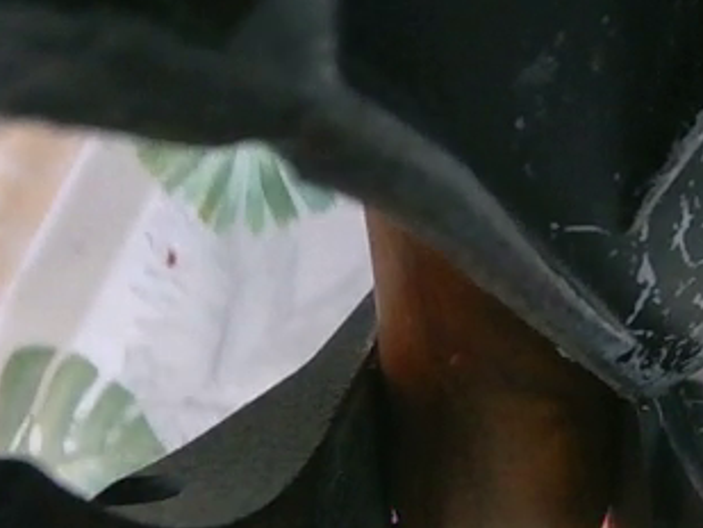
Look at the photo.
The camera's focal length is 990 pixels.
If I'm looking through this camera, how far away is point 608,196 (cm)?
6.9cm
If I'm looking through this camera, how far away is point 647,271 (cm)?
7.8cm
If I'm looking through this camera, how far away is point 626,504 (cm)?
11.9cm
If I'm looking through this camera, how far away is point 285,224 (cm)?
25.3cm
